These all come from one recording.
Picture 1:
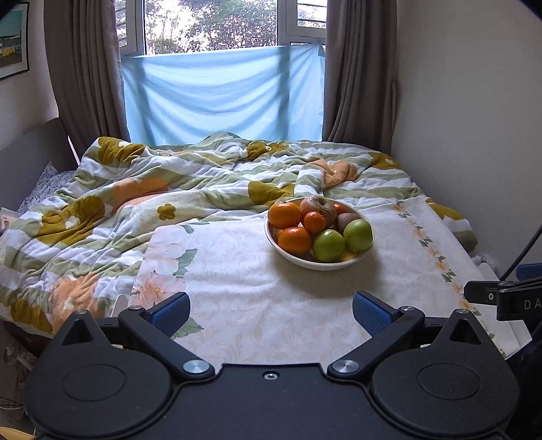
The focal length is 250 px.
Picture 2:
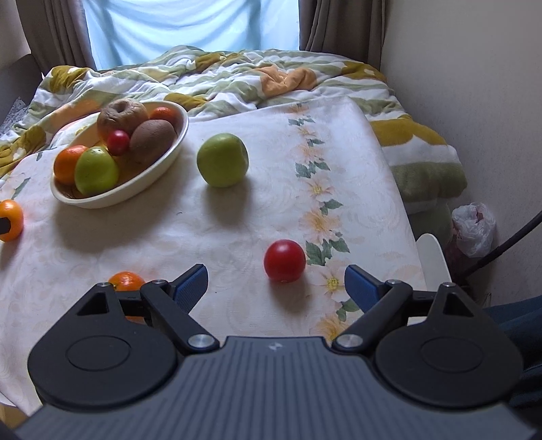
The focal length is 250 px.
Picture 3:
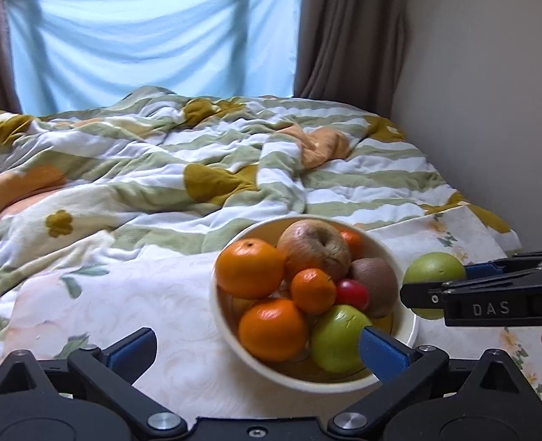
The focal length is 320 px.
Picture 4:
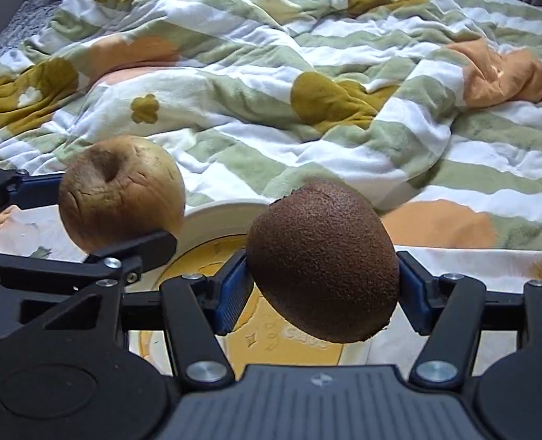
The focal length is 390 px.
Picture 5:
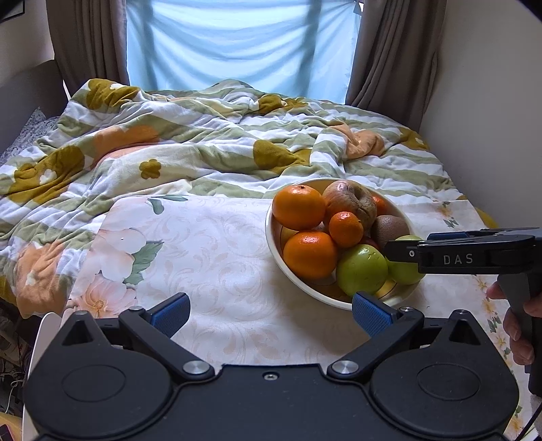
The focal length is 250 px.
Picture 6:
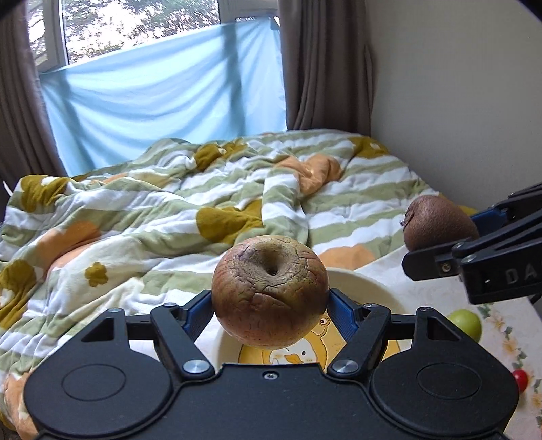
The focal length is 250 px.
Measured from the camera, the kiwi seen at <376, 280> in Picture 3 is 10.7 inches away.
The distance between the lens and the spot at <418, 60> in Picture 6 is 26.6 inches.
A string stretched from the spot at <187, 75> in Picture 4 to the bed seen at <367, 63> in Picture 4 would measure 14.1 inches.
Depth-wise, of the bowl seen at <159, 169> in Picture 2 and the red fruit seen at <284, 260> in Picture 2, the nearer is the red fruit.
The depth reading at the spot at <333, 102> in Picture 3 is 49.8 inches.
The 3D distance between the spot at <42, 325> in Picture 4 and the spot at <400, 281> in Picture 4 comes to 3.8 inches.
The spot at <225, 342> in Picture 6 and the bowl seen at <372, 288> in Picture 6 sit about 6.0 inches from each other.
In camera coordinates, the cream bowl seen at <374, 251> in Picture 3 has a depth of 12.6 inches.
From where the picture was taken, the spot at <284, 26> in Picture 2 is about 45.5 inches away.
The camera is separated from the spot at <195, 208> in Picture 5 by 12.7 inches.
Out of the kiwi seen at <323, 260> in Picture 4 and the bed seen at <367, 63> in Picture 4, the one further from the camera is the bed.
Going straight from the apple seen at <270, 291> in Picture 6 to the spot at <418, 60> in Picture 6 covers 42.3 inches.
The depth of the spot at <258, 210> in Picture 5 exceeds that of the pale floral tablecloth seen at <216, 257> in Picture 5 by 2.2 inches.
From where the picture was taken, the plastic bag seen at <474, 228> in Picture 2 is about 19.6 inches away.
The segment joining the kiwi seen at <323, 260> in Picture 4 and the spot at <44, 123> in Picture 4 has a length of 36.9 inches.
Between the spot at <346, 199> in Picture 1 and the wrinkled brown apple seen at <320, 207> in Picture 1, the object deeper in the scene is the spot at <346, 199> in Picture 1.
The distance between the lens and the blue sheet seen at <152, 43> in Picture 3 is 44.2 inches.
